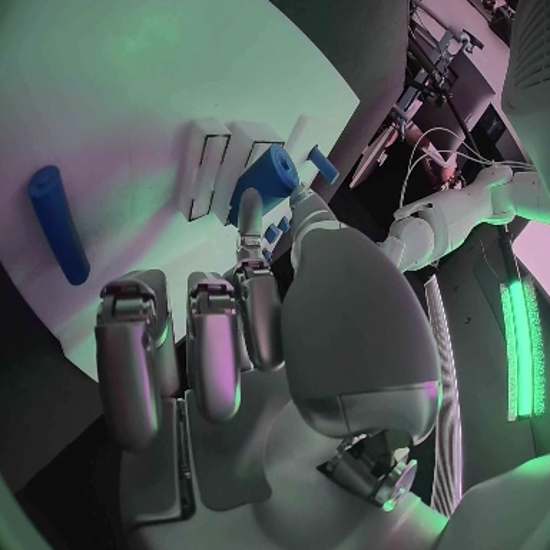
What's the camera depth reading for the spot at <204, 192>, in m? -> 0.12 metres
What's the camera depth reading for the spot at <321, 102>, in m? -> 0.17 metres
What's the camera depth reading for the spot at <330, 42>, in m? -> 0.11 metres
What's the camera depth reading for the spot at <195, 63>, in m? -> 0.07 metres
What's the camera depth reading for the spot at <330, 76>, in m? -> 0.15 metres
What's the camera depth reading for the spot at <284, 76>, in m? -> 0.11 metres
